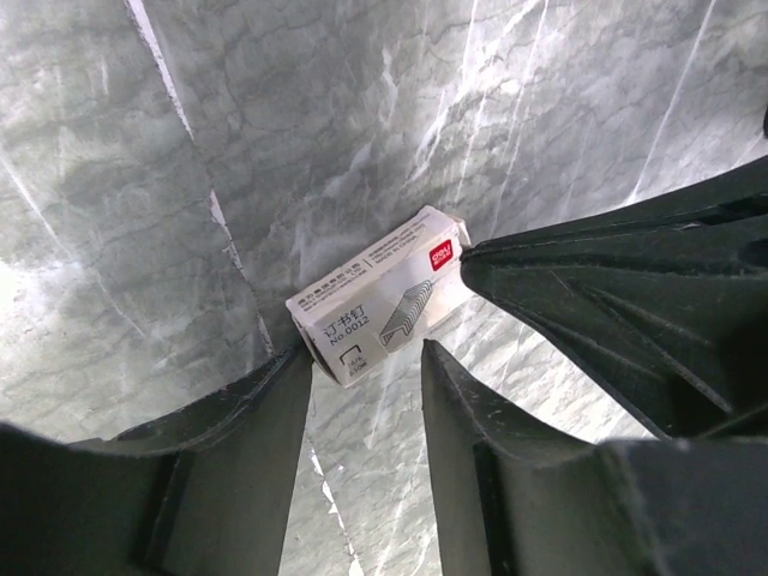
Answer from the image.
Prompt: What direction, left or right, puts the gripper in line with the red logo at <442, 255>? Return JSON.
Response: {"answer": "right"}

Prompt: What is the forward (approach-axis) distance from the jaw tips to the red logo at <442, 255>? I need it in millimeters. Return JSON.
Response: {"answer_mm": 18}

